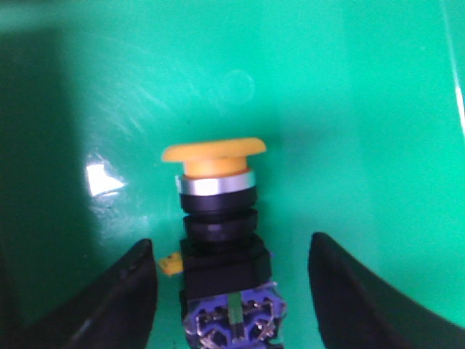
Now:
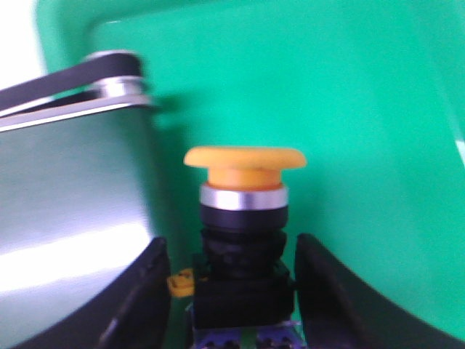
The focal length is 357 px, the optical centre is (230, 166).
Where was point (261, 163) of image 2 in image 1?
moved
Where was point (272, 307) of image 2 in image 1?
on the gripper
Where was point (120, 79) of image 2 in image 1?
out of view
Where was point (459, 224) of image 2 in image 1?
[439, 193]
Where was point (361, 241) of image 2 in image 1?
[312, 213]
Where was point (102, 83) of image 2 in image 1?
out of view
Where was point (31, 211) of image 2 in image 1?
out of view
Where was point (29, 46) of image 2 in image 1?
out of view
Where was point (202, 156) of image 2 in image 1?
moved
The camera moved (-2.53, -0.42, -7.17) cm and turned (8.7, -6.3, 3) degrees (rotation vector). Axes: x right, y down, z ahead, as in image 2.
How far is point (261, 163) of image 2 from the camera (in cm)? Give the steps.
In image 1: it moved, so can't triangulate
Estimated depth ≈ 10.4 cm
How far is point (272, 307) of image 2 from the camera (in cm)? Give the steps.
In image 1: it moves with the camera, so can't triangulate
Estimated depth ≈ 9.8 cm
